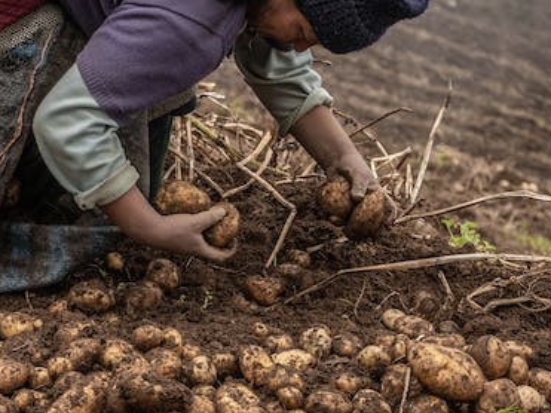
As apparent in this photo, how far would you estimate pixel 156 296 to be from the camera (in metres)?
2.54

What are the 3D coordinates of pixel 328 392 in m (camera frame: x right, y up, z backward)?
(0.10, -0.37, -2.19)

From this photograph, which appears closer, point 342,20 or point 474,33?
point 342,20

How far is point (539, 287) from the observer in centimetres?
286

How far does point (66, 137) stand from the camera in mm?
2204

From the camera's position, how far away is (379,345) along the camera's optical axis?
2401 millimetres

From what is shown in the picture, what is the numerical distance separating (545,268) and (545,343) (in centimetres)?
39

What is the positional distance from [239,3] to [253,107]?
3.73 meters

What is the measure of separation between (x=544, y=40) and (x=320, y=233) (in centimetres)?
682

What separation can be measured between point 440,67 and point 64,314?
6031 mm

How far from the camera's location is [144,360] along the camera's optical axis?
2.20 m

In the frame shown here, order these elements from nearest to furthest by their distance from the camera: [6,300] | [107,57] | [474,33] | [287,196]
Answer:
[107,57]
[6,300]
[287,196]
[474,33]

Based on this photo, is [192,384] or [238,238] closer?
[192,384]

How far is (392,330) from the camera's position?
257cm

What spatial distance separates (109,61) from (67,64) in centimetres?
40

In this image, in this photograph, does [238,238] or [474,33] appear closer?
[238,238]

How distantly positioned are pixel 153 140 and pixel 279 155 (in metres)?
0.69

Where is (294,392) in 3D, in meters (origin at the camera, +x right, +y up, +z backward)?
(0.04, -0.37, -2.19)

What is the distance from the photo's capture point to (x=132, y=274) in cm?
267

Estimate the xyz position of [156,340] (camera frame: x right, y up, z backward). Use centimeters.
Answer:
(-25, -28, -232)

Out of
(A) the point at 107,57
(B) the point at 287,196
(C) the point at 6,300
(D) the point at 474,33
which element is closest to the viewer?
(A) the point at 107,57

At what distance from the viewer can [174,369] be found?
2187mm

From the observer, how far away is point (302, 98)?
2890 mm
